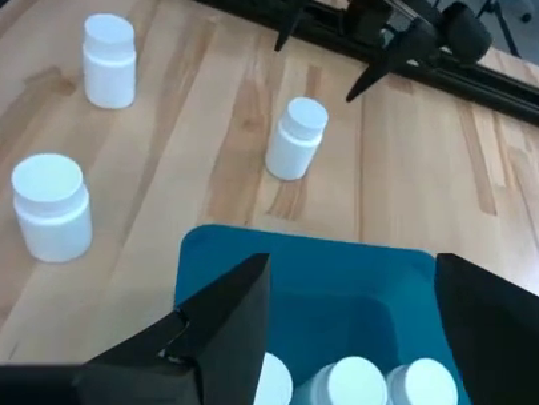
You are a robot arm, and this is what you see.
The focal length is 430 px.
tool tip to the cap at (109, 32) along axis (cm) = 26.9
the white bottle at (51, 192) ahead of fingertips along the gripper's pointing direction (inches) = 5.3
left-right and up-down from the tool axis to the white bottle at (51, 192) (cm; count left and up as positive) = (16.5, -2.4)
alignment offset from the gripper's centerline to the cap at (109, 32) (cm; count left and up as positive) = (18.0, 6.3)
